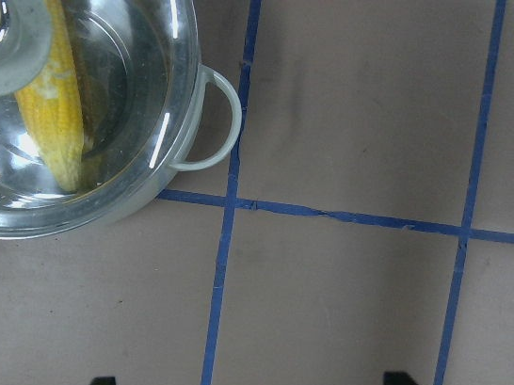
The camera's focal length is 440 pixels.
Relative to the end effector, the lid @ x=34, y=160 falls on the left.
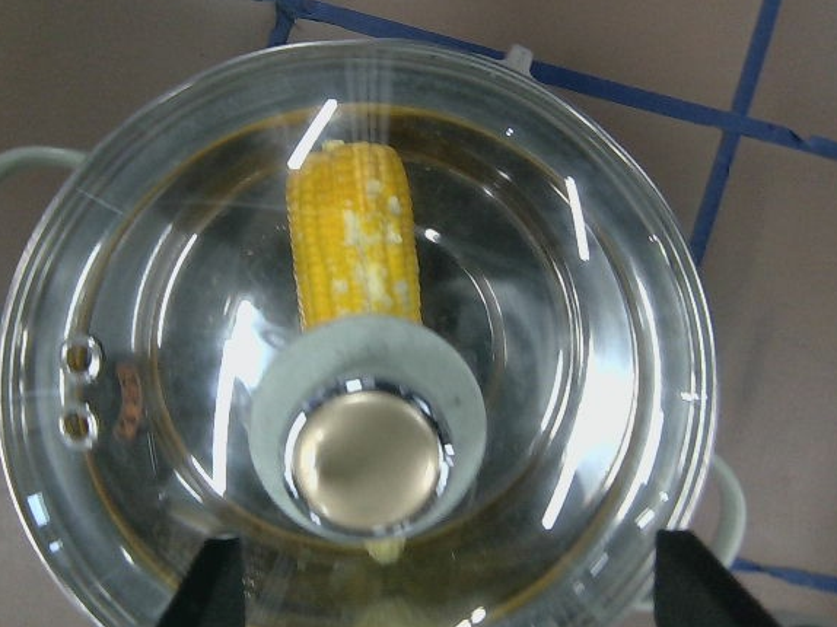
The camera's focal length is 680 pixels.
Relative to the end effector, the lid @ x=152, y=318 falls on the left.
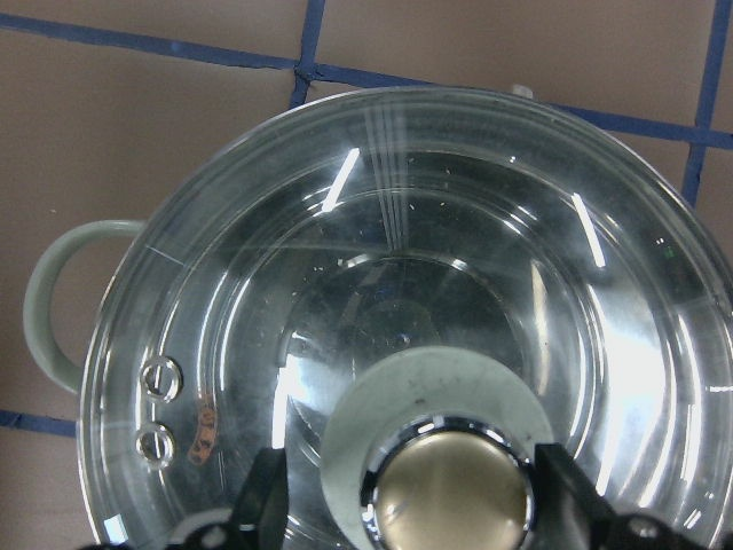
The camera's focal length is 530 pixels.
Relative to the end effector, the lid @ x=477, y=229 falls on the right.
